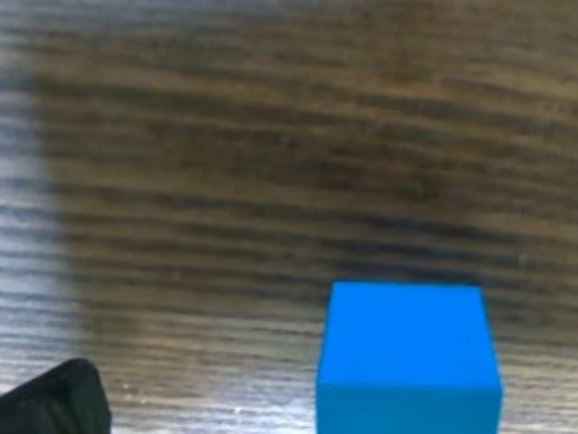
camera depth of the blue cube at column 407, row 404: 0.08 m
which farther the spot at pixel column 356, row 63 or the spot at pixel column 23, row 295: the spot at pixel column 23, row 295
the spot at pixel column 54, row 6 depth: 0.10 m
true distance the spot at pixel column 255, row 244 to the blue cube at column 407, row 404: 0.04 m
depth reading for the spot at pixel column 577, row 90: 0.09 m
